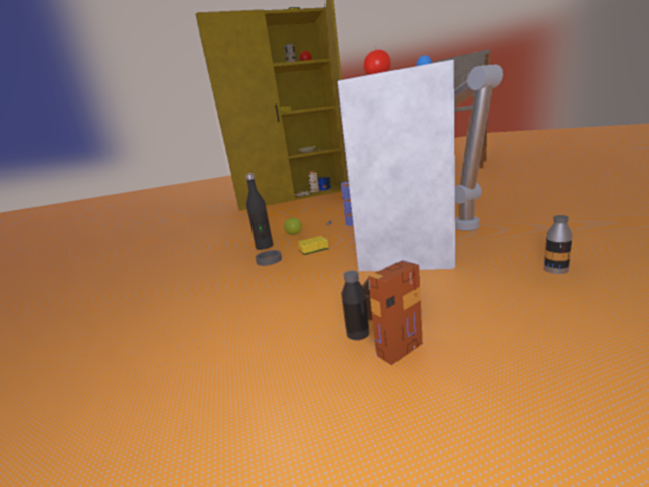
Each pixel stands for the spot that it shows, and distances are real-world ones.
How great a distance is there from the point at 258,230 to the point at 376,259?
548 millimetres

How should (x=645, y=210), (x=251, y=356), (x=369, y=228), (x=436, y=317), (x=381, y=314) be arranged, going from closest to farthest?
(x=381, y=314)
(x=251, y=356)
(x=436, y=317)
(x=369, y=228)
(x=645, y=210)

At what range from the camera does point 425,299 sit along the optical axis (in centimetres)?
78.7

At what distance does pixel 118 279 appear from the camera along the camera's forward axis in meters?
1.22

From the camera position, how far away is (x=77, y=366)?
719mm

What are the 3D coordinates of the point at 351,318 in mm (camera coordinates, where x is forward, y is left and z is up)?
(657, -54, -151)

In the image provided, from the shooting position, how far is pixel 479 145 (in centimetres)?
109.2

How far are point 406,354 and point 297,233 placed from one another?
91.6 centimetres

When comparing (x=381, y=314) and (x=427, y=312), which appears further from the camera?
(x=427, y=312)

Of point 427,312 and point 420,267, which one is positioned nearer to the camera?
point 427,312

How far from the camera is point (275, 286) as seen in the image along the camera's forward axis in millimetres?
974

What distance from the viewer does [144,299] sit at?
101.3 cm

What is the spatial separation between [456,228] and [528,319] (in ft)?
2.00

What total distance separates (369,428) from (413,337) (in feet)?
0.64

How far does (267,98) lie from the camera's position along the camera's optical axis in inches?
80.44

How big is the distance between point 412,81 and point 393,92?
4.8cm

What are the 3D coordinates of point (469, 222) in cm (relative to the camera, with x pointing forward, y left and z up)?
(119.1, -53.0, 7.6)

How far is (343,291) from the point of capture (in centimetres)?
65.5

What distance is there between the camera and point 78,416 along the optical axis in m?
0.57

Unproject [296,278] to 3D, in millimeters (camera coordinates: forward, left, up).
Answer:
(1009, 87, -109)

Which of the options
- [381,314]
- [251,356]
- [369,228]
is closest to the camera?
[381,314]

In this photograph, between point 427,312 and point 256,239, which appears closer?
point 427,312

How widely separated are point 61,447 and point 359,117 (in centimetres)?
89.0
